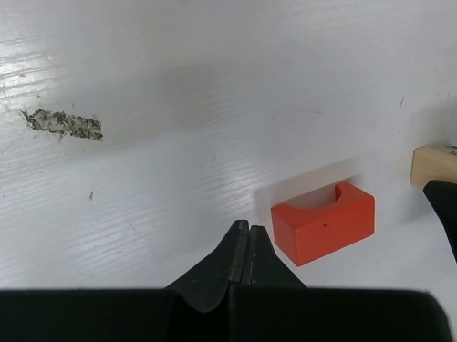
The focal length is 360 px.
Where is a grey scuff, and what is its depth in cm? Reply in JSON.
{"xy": [61, 124], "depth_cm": 16.0}
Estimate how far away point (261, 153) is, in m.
0.211
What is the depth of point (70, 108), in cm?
16.0
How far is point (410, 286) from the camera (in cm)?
33.5
